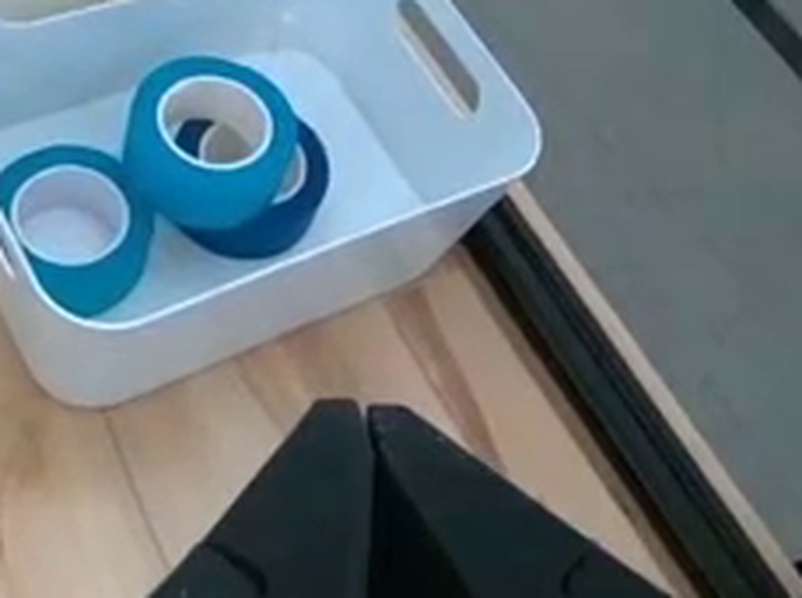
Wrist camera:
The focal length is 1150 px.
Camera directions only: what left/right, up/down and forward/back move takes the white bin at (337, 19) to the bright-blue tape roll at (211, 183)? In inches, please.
left: 1.9, down: 2.9, back: 3.0
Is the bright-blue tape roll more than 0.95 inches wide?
yes
